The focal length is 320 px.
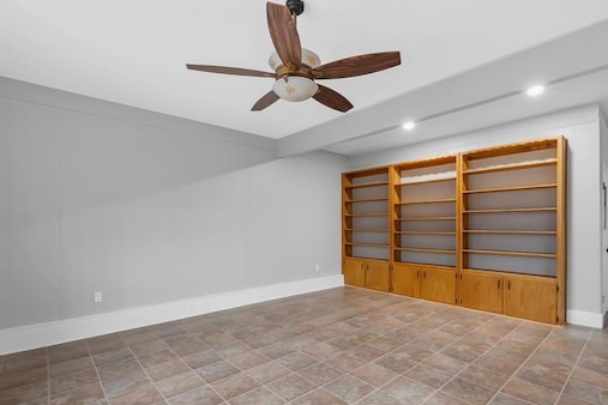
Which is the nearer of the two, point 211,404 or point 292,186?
point 211,404

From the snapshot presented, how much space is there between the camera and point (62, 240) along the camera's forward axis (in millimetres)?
3621

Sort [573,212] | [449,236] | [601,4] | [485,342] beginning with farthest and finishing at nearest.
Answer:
[449,236], [573,212], [485,342], [601,4]

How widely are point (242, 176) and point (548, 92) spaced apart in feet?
13.9

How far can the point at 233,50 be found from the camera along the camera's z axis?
9.27 feet

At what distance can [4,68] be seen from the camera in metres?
3.23

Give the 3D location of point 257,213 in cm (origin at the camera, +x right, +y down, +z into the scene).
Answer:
(-80, 22, 546)

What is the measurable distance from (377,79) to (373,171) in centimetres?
323

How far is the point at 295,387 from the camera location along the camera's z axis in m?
2.48

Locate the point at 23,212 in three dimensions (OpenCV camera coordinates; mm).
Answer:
(-3007, 123, 3423)

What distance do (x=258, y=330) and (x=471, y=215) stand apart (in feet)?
12.6

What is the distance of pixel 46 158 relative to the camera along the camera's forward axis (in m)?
3.61

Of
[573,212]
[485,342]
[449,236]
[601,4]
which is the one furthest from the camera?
[449,236]

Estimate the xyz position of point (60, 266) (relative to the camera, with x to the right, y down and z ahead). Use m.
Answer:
(-2.76, 0.74, 3.58)

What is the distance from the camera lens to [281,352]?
316 cm

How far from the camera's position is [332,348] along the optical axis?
3270 mm

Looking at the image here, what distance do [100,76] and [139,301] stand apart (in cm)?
270

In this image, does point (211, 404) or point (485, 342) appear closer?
point (211, 404)

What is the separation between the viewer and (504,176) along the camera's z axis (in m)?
4.83

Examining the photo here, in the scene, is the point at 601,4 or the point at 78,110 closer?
the point at 601,4

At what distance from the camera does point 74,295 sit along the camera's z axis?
364cm

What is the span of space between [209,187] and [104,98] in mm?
1695

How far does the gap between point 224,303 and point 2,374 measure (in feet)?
8.38
